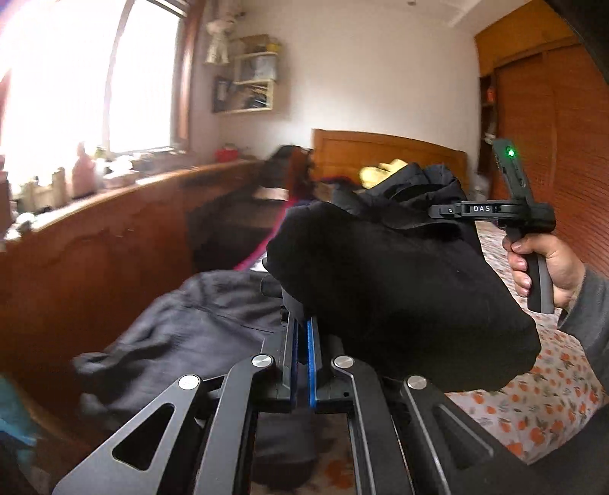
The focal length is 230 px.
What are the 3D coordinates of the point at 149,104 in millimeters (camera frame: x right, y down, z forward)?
(-1050, -1033, 1079)

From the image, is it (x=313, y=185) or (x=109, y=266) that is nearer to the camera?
(x=109, y=266)

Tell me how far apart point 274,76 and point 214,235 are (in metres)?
1.45

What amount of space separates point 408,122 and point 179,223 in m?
1.98

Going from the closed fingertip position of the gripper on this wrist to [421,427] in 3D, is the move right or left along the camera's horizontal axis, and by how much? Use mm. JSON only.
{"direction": "right", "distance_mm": 35}

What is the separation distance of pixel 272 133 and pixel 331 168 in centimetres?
64.8

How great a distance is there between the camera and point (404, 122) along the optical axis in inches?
67.33

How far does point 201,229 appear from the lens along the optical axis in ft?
3.83

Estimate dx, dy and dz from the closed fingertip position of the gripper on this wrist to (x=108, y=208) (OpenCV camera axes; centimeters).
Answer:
(-63.6, -18.8, 42.5)

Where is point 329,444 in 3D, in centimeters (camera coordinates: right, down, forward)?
(3.1, 22.2, 20.9)

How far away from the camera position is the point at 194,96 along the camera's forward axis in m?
1.39

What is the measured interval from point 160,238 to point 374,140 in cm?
178.0

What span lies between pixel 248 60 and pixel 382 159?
1496mm

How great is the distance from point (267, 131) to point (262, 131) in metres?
0.06

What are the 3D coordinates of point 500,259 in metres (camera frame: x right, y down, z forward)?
(0.862, 0.016, 0.755)

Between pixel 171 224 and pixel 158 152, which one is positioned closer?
pixel 171 224

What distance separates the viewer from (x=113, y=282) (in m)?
0.60

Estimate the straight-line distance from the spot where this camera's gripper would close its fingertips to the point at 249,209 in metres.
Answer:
1.41

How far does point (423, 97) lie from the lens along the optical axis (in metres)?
1.56

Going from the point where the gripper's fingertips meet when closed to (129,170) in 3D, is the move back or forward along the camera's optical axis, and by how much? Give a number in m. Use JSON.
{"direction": "forward", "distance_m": 0.585}

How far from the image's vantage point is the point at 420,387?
2.54 inches

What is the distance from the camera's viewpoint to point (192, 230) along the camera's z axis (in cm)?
108.3

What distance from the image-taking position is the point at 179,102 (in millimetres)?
1305

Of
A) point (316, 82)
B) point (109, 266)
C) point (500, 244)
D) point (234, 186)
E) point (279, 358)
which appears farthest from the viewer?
point (316, 82)

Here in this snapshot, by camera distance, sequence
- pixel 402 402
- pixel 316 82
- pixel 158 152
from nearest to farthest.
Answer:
pixel 402 402 → pixel 158 152 → pixel 316 82

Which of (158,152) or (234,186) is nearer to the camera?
(158,152)

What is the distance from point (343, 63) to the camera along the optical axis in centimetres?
155.3
